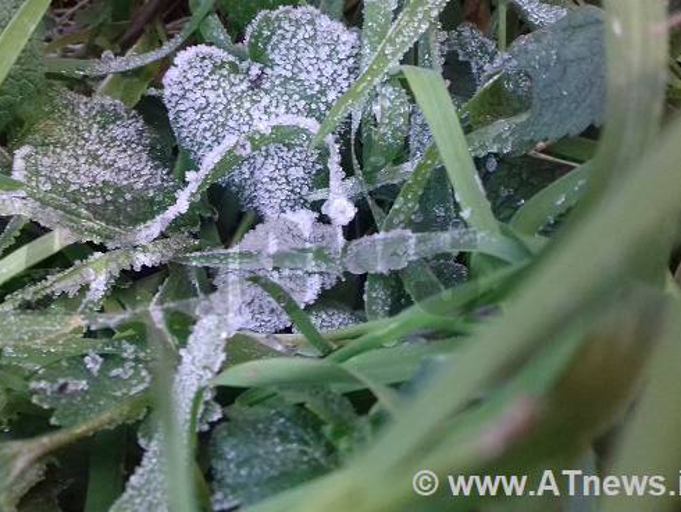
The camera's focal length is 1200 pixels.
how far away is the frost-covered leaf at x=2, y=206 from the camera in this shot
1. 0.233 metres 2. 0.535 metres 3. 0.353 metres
1
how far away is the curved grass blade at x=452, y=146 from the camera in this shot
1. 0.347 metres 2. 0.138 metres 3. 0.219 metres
3
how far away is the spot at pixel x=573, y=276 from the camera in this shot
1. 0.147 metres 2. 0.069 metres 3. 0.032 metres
1
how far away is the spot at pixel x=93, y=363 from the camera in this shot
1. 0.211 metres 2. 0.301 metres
1
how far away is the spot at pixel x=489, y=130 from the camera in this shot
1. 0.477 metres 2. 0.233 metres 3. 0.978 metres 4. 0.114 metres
2
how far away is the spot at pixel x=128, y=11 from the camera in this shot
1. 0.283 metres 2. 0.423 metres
1
